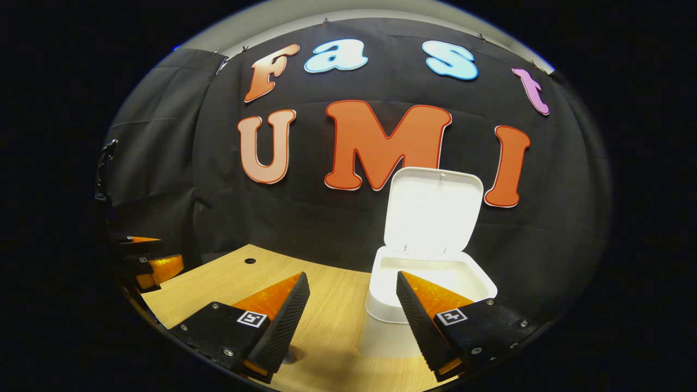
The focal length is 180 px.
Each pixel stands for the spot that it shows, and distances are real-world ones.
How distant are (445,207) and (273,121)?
591 millimetres

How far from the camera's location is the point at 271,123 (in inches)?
20.08

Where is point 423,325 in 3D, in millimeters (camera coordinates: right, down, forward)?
(43, 83, 70)

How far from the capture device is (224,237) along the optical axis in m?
0.69

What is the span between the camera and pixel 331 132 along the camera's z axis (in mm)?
468

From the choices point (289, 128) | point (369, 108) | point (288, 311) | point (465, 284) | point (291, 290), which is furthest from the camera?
point (289, 128)

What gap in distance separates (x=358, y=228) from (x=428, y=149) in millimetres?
347

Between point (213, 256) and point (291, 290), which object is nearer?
point (291, 290)

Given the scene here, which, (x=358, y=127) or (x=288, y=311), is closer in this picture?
(x=288, y=311)

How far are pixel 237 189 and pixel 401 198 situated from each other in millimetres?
655

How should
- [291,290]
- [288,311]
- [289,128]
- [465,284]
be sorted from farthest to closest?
1. [289,128]
2. [465,284]
3. [291,290]
4. [288,311]

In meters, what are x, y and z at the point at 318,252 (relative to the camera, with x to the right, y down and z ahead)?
(-0.120, 0.230, 0.654)

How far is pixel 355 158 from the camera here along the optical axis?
1.557 ft

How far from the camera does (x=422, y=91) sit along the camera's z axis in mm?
362

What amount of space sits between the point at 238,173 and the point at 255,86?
0.43 m

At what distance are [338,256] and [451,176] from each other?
510 mm

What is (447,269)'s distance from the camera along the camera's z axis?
29.7 cm

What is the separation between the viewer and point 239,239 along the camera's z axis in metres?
0.71

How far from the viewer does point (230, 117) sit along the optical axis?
529 mm

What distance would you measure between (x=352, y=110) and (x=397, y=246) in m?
0.41

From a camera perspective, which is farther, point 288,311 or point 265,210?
point 265,210

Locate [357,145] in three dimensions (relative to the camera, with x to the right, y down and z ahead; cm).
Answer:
(2.2, -17.4, 45.9)

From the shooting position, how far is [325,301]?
44.3 cm
